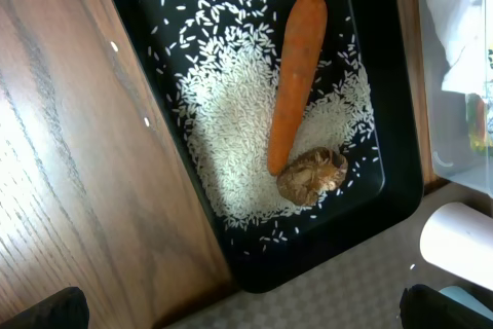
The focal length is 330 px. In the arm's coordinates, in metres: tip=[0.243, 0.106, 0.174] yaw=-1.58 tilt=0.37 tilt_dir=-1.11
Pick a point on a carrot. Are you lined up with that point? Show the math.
Carrot: at (308, 16)
Where the gripper would land: (168, 164)
Offset right in the image ≈ 0.099 m
Offset up in the image ≈ 0.107 m
Image right, in the arm's axes = (cos(yaw), sin(yaw)) = (cos(-1.58), sin(-1.58)) = (-0.009, -1.000)
Image up, in the arm's axes = (-sin(yaw), cos(yaw)) = (1.000, -0.009)
Move = offset right · image right + offset up · image up = 0.099 · (-0.009, -1.000) + 0.107 · (1.000, -0.009) = (0.106, -0.100) m
Target = tip + move = (0.243, 0.106) + (0.106, -0.100) = (0.349, 0.006) m
Length of the move = √(0.106² + (-0.100)²) = 0.146 m
Lined up (within 0.02 m)? 0.146 ≥ 0.02, so no
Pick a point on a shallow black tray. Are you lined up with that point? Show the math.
Shallow black tray: at (374, 205)
Where the gripper would land: (168, 164)
Offset right in the image ≈ 0.195 m
Offset up in the image ≈ -0.051 m
Image right, in the arm's axes = (cos(yaw), sin(yaw)) = (cos(-1.58), sin(-1.58)) = (-0.009, -1.000)
Image up, in the arm's axes = (-sin(yaw), cos(yaw)) = (1.000, -0.009)
Move = offset right · image right + offset up · image up = 0.195 · (-0.009, -1.000) + (-0.051) · (1.000, -0.009) = (-0.053, -0.195) m
Target = tip + move = (0.243, 0.106) + (-0.053, -0.195) = (0.190, -0.089) m
Length of the move = √((-0.053)² + (-0.195)²) = 0.202 m
Lined up (within 0.02 m)? 0.202 ≥ 0.02, so no
